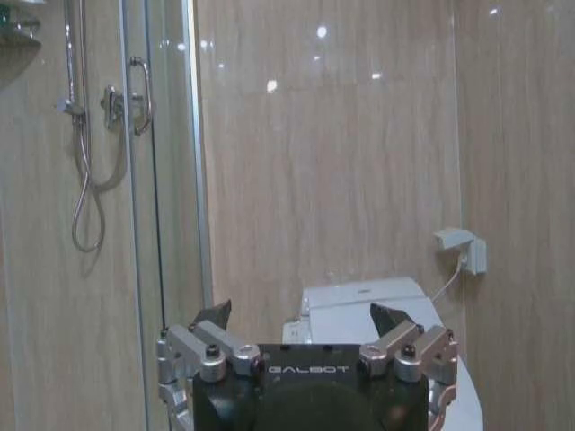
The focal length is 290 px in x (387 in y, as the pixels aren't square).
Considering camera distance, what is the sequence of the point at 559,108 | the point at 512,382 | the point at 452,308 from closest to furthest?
the point at 559,108, the point at 512,382, the point at 452,308

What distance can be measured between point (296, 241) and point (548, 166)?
81.2cm

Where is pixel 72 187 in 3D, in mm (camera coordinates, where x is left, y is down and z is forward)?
(924, -107, 1251)

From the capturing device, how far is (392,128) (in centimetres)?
119.0

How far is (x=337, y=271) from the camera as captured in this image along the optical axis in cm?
117.7

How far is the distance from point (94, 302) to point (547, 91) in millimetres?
1686

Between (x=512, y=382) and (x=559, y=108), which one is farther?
(x=512, y=382)

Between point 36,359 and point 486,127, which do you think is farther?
point 36,359

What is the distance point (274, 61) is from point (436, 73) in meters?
0.669

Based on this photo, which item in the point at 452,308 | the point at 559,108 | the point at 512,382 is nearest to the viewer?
the point at 559,108

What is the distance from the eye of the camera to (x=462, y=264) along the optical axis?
1.116 m

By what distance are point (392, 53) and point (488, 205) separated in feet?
1.908

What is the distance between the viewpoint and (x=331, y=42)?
120.8 centimetres

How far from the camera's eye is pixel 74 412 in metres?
1.212

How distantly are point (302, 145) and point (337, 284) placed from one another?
44.8 centimetres

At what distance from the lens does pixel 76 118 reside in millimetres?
1209

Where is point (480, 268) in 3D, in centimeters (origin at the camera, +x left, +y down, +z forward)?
(-70.3, 13.1, 105.3)

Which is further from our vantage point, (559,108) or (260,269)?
(260,269)

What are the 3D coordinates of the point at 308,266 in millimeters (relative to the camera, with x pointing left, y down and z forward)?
(-83, 140, 1182)

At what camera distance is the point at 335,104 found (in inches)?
47.52

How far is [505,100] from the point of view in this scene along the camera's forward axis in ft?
3.148

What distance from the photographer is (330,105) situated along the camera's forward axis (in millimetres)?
1208

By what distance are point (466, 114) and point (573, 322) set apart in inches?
26.38
